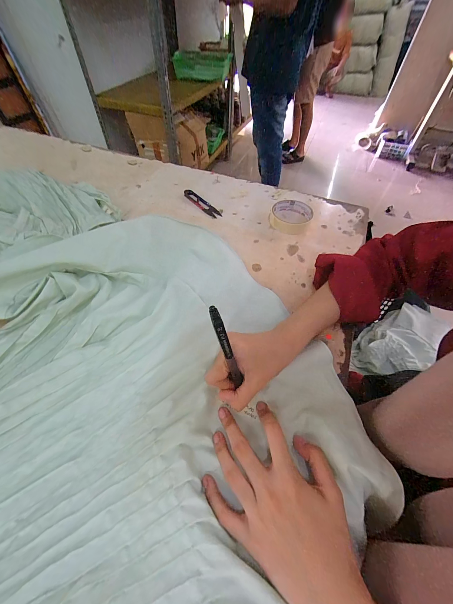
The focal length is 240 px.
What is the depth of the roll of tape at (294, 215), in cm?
48.7
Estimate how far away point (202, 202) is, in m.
0.520
